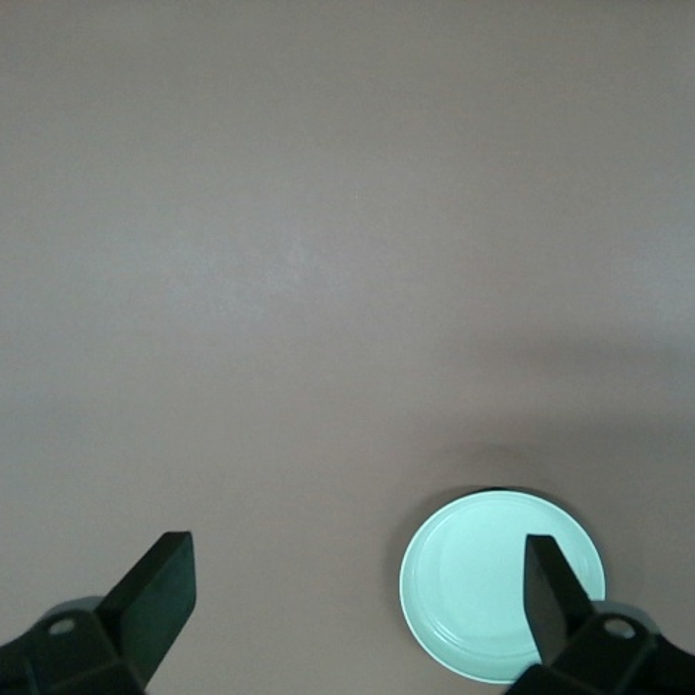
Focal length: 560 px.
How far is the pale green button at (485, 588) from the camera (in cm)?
53.7
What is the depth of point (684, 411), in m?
0.527
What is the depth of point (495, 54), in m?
0.512
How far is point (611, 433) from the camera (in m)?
0.533
